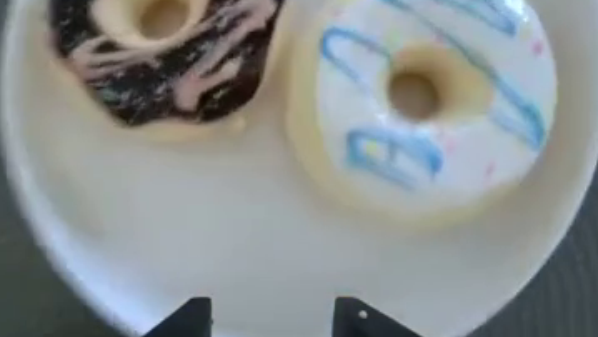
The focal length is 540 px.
Operator: If the chocolate mini donut located at (x=180, y=77) is nudged a bit to the left in the camera view, does the horizontal gap between it and the white-iced donut located at (x=428, y=19) shrink?
A. no
B. yes
Robot: A
Operator: A curtain is lowered over the photo from its top edge. Which of the white-iced donut located at (x=428, y=19) or the chocolate mini donut located at (x=180, y=77) gets covered first?
A. the white-iced donut
B. the chocolate mini donut
Robot: A
Operator: Which side of the white-iced donut located at (x=428, y=19) needs a block so the chocolate mini donut located at (x=180, y=77) can't slide sideways into it, left or right, from the camera's view?
A. left
B. right
Robot: A
